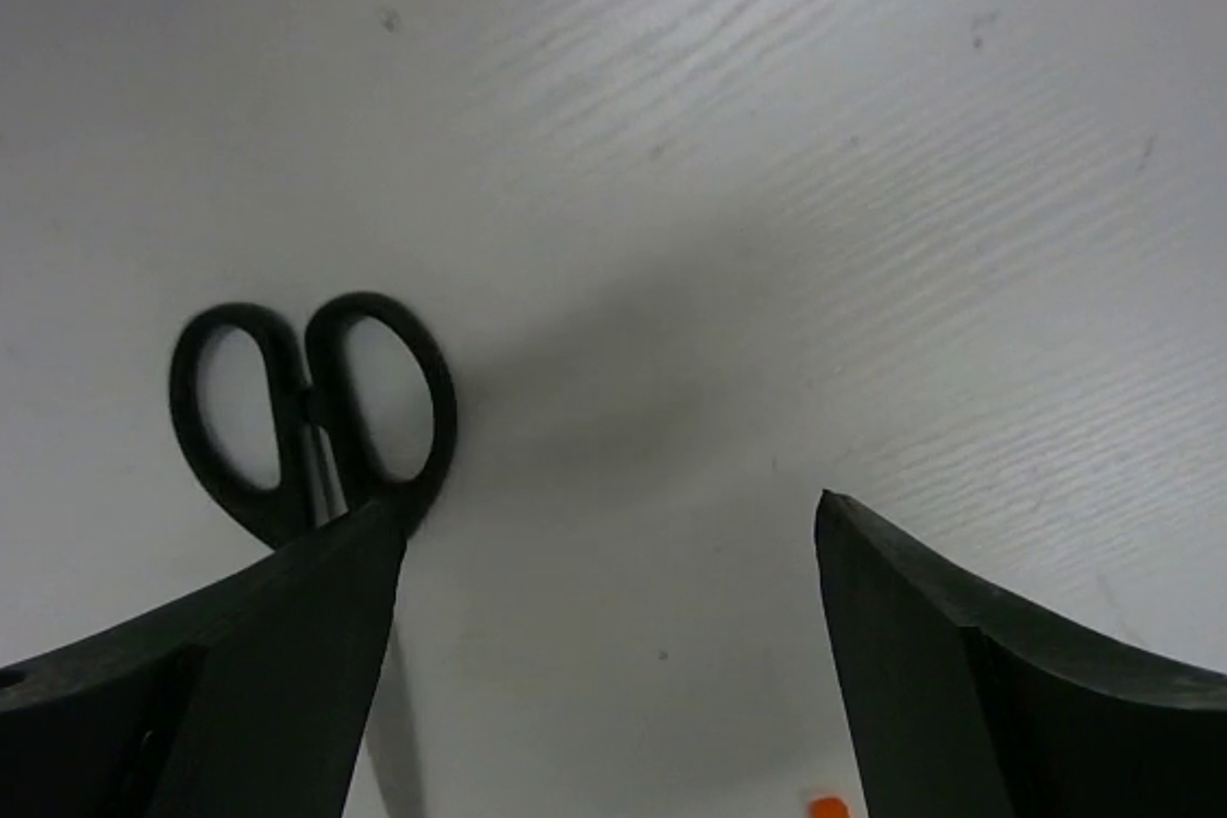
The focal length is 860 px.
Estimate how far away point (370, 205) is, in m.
0.183
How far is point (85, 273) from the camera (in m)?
0.190
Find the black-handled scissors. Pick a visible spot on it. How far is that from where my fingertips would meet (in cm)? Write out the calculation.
Where the fingertips would meet: pixel (606, 517), depth ~ 14.9 cm
Black-handled scissors: pixel (277, 514), depth ~ 19.7 cm
Ahead = object depth - fingertip depth = 19.7 - 14.9 = 4.8 cm
Right of the fingertips ~ -7.8 cm
Down from the fingertips ~ 0.6 cm
Distance = sqrt(ahead**2 + right**2 + down**2) = sqrt(4.8**2 + (-7.8)**2 + 0.6**2) = 9.2 cm
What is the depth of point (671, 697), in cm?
21.3
